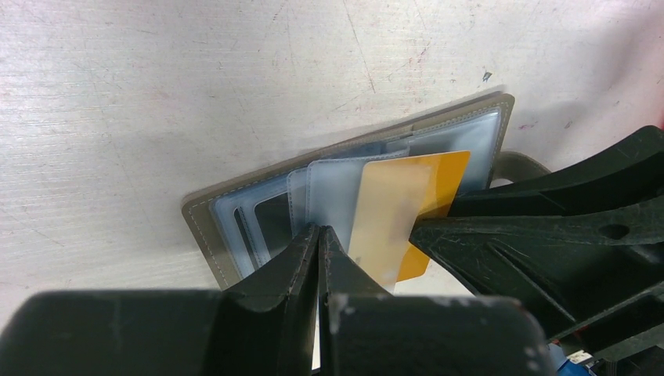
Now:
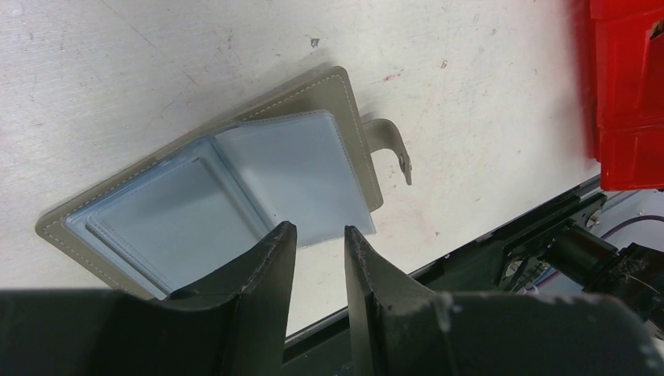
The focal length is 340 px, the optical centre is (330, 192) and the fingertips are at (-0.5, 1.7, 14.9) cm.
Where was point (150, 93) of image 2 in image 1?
[329, 89]
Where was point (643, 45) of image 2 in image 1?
out of view
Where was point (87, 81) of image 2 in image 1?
[280, 60]
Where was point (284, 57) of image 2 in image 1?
[456, 84]
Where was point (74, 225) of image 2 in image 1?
[222, 210]
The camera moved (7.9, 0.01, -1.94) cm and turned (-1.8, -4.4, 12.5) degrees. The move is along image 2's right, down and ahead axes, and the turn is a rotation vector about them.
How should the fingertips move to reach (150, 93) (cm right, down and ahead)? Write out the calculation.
Match in image 1: (329, 89)
Lens distortion: small
Without the rotation = (329, 89) rotated by (1.8, 4.4, -12.5) degrees = (331, 77)
Disparity in x = 331 − 150 = 181 px
Pixels from centre = 331 − 330 = 1 px
Depth = (focal length × move right − pixels from centre × move ahead) / disparity = (340 × 7.9 − 1 × (-1.94)) / 181 = (2686 − (-1.94)) / 181 = 2687.94 / 181 = 14.9 cm
Right of the camera = (x − centre x) × depth / focal length = (150 − 330) × 14.9 / 340 = -7.9 cm
Down from the camera = (y − centre y) × depth / focal length = (93 − 192) × 14.9 / 340 = -4.3 cm
Offset = (right, down, depth) − fingertips = (-7.9, -4.3, 14.9) − (-0.5, 1.7, 14.9) = (-7.4, -6.0, 0.0) cm
Between the fingers? no
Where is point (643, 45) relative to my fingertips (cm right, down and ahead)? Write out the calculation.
Match in image 1: out of view, so can't triangulate
Estimated depth ≈ 23.4 cm
Right of the camera ≈ 21.8 cm
Down from the camera ≈ -10.2 cm
Offset = (right, down, depth) − fingertips = (21.8, -10.2, 23.4) − (-0.5, 1.7, 14.9) = (22.3, -11.9, 8.5) cm
Between the fingers? no
